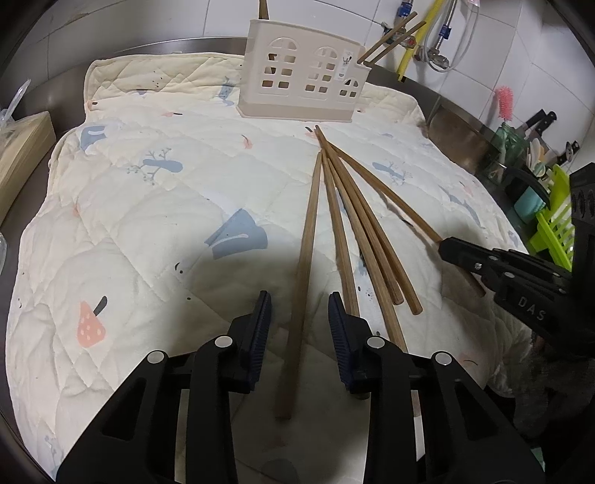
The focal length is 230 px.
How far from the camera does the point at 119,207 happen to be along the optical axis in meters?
0.139

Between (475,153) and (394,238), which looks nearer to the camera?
(394,238)

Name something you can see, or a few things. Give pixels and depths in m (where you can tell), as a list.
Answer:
- quilted mat (149, 209): 0.146 m
- green rack (554, 220)
- cream house-shaped utensil holder (305, 82): 0.260 m
- pink brush (504, 104)

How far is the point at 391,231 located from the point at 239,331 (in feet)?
0.500

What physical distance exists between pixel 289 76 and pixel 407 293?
28.6 centimetres

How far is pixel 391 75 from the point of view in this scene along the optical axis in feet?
1.340

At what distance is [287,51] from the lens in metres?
0.214

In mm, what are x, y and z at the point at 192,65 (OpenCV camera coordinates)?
(-170, -277, 254)

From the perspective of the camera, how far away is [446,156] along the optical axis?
39.3cm

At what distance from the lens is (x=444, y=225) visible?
21.8 cm

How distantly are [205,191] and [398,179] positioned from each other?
217mm

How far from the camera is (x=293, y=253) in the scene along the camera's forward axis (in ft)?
0.498

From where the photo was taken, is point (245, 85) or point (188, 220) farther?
point (245, 85)

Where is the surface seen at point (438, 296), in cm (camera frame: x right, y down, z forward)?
(11.0, 4.4, 15.3)

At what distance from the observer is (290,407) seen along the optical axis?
0.090 metres

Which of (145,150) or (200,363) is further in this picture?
(145,150)

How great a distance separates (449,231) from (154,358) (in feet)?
0.884

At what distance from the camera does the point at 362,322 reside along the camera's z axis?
0.092 meters
